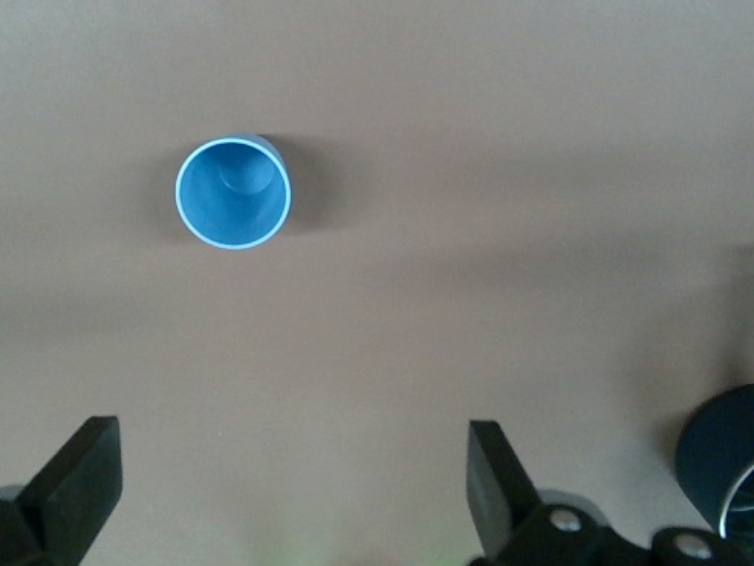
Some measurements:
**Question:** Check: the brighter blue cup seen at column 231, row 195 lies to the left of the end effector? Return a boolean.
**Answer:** true

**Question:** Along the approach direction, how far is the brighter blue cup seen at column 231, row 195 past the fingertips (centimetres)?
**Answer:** 35 cm

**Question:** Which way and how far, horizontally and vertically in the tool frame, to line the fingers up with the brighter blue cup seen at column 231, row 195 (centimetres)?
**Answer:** 8 cm left, 4 cm up

